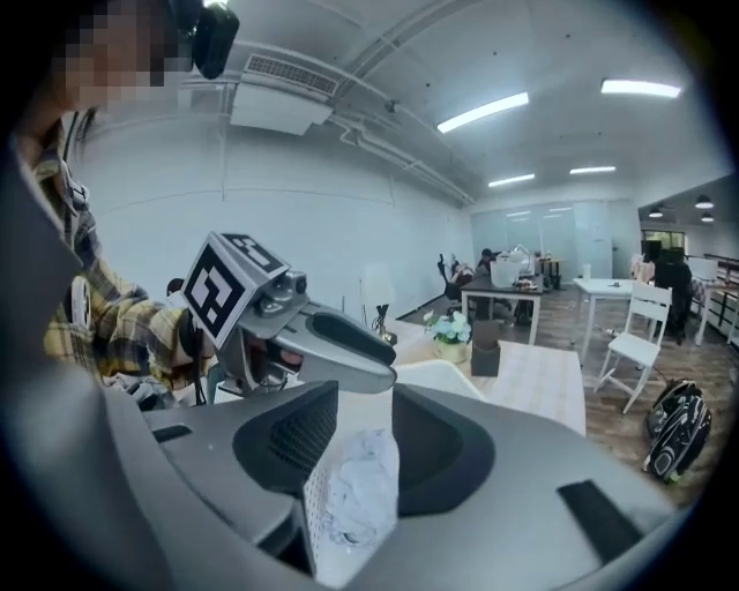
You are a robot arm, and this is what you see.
By my estimate, the spot at pixel <452, 194> is 12.5 feet from the camera.
distance from the spot at pixel <452, 194> to the spot at pixel <277, 299> is roughly 16.3 feet
Of the two, the spot at pixel <364, 223> and the spot at pixel <300, 285>, the farther is the spot at pixel <364, 223>.
The depth of the spot at pixel <277, 299> is 0.4 feet.
Between the spot at pixel <335, 301> and the spot at pixel <398, 200>, the one that comes first in depth is the spot at pixel <335, 301>.
The distance between the lens and the spot at pixel <452, 158> is 10.8 feet.
